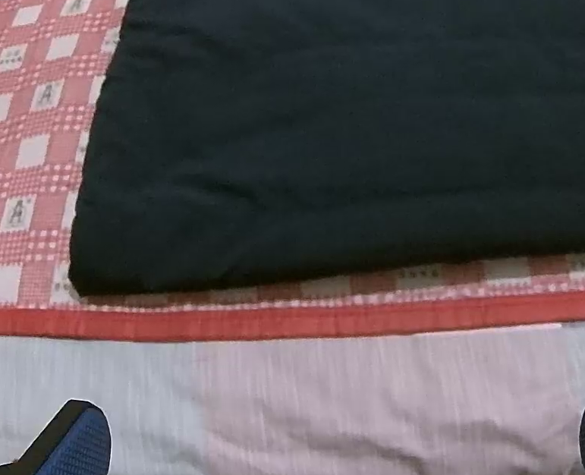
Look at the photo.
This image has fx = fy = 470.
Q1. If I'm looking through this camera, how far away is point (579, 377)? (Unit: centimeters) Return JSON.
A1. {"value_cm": 30.5}

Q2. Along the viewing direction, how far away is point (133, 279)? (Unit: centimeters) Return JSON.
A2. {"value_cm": 35.5}

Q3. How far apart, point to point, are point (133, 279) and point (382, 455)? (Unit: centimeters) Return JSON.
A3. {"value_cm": 22.4}

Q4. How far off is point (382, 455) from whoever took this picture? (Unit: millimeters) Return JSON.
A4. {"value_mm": 317}

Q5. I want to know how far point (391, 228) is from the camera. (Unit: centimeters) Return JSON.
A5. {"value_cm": 34.2}

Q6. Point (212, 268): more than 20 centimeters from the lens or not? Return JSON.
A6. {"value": true}

